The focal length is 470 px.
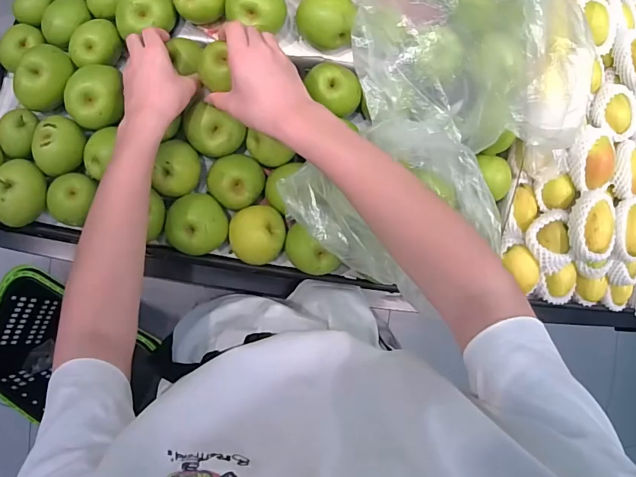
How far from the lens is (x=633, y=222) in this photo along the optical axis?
58.9 centimetres

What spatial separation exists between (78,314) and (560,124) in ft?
1.71

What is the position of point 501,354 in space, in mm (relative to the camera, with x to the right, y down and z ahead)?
(145, 91, 339)

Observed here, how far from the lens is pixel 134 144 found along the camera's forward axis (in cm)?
45.1

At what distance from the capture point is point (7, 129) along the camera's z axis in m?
0.51

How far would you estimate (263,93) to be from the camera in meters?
0.45

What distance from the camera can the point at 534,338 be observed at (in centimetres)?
33.5

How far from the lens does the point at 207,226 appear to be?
560mm

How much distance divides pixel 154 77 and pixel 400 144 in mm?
284

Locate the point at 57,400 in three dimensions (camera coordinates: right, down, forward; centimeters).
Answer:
(-20.1, 13.2, 31.3)

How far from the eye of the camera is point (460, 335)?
1.297 ft

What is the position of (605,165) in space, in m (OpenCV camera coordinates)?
(0.427, -0.100, 0.591)

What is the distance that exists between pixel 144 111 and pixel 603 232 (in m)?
0.62

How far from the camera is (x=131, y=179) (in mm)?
438

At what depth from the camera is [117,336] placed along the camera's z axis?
0.39 metres
